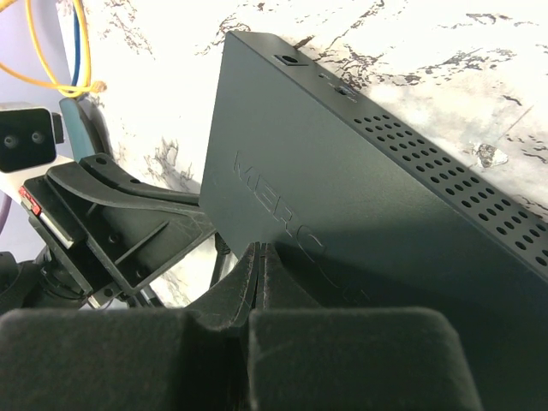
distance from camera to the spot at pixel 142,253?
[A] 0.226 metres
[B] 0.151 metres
A

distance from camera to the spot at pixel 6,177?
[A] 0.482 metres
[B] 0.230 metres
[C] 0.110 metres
B

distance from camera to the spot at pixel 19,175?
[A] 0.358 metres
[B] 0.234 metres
B

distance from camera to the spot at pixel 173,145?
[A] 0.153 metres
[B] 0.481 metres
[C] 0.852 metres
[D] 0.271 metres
D

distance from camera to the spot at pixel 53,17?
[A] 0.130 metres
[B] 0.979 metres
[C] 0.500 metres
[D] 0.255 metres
C

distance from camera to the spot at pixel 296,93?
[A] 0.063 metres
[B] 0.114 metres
B

